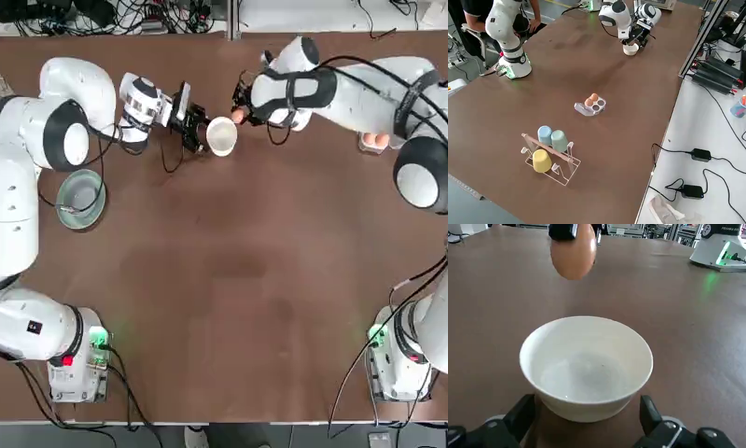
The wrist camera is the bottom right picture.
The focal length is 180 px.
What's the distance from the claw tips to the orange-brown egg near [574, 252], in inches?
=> 5.6
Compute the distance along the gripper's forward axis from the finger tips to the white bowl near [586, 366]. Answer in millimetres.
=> 40
